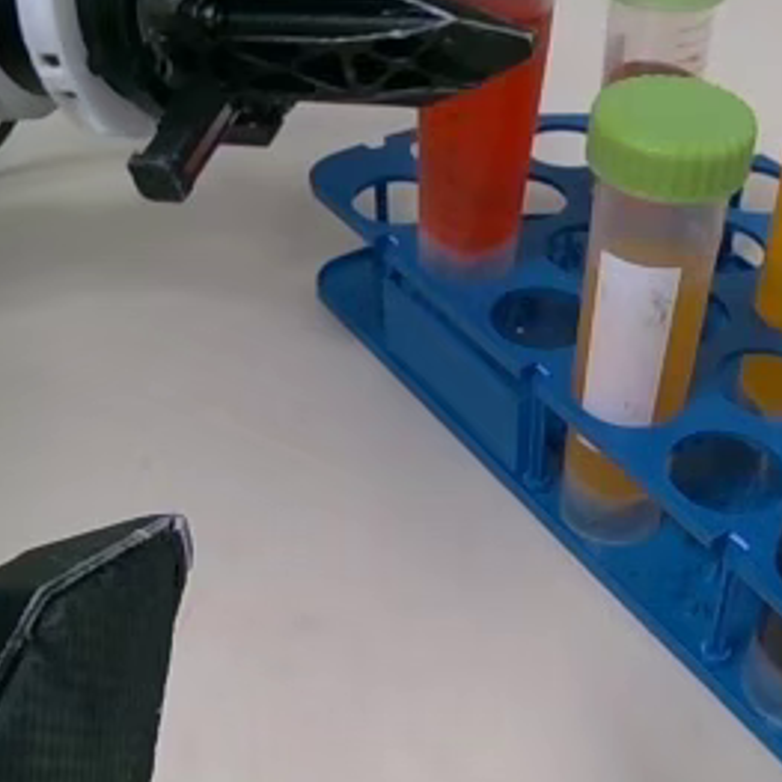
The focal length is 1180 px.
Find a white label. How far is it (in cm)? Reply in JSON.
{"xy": [634, 304], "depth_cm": 25.8}
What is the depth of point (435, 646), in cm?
28.2
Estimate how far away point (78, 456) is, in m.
0.32
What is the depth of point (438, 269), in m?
0.32
